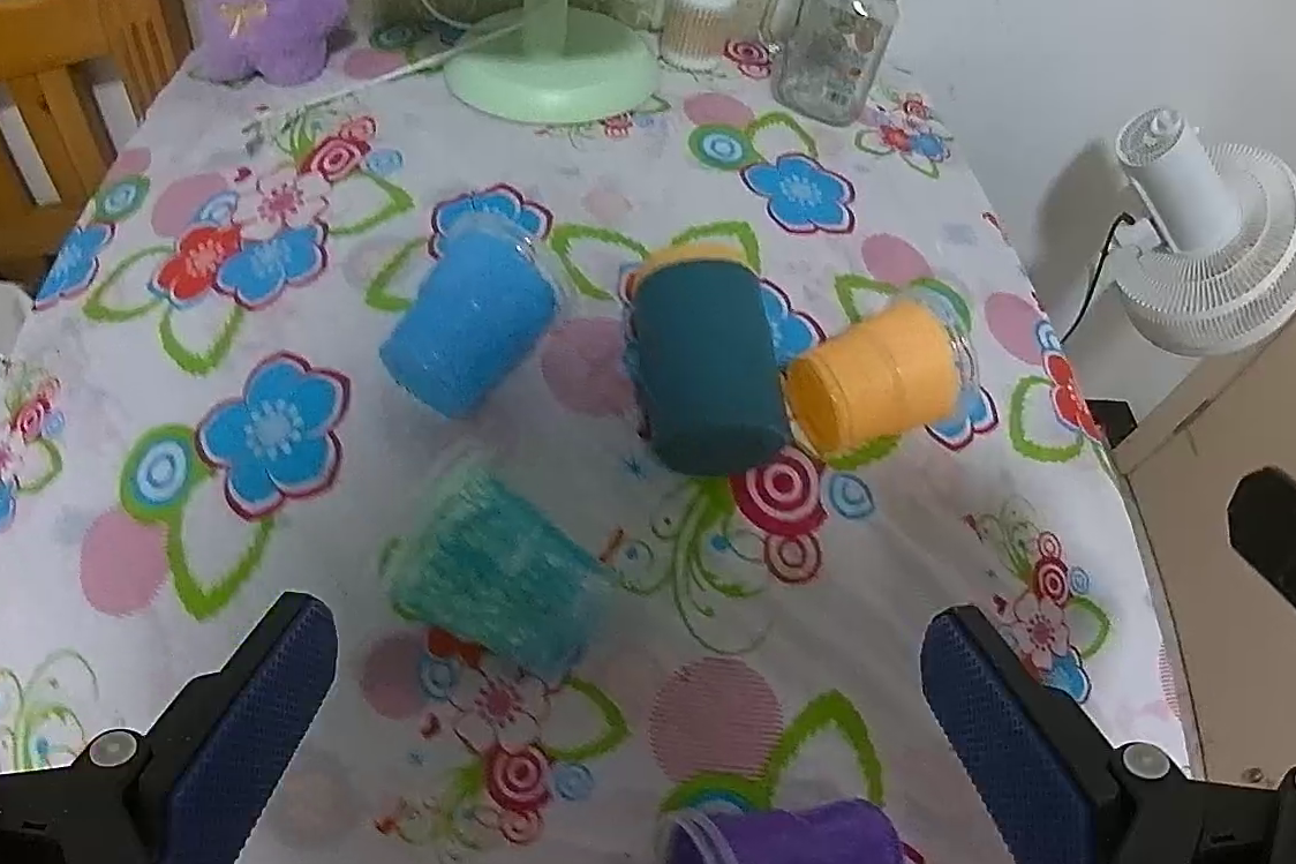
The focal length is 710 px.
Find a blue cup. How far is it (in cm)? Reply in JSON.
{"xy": [469, 321], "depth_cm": 31.8}
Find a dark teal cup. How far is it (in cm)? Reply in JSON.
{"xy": [710, 368], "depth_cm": 31.9}
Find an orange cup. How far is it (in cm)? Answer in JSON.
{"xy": [869, 377], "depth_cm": 32.3}
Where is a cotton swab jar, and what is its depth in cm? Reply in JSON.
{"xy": [701, 21], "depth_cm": 52.2}
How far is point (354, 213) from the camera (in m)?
0.422
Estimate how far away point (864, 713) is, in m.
0.284
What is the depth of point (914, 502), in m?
0.349
